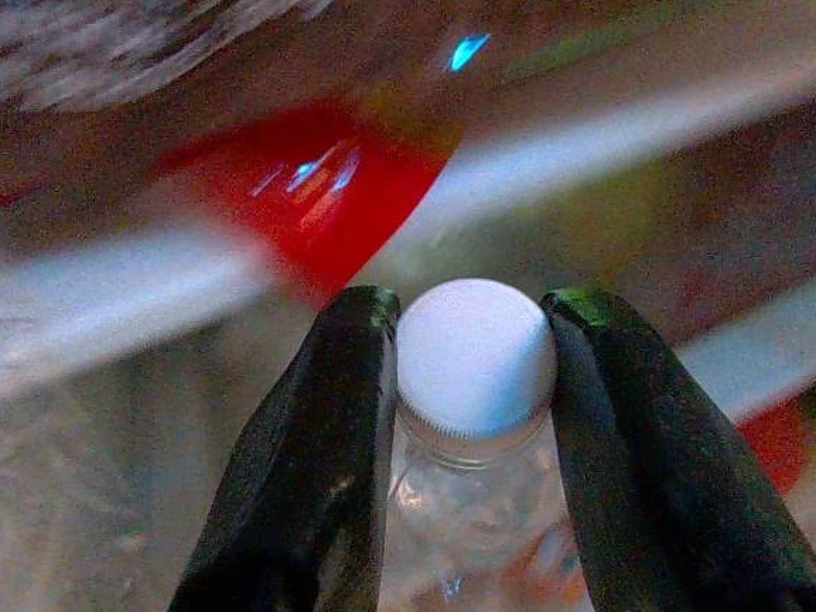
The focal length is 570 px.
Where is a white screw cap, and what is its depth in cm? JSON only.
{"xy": [477, 359], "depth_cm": 8.8}
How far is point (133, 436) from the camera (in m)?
0.24
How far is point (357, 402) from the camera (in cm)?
6.7
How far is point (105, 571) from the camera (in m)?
0.20
